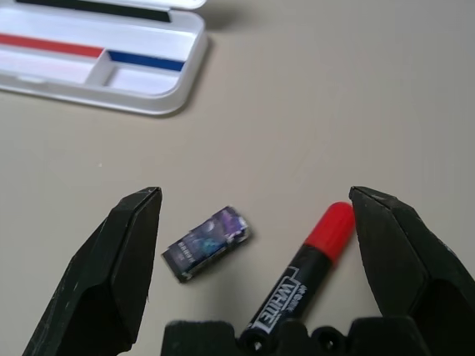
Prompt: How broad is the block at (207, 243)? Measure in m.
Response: 0.017 meters

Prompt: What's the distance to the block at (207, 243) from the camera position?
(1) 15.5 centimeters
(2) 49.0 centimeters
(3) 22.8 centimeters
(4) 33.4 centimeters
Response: (1) 15.5 centimeters

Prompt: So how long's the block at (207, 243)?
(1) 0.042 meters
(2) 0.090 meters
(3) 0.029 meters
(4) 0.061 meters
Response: (1) 0.042 meters

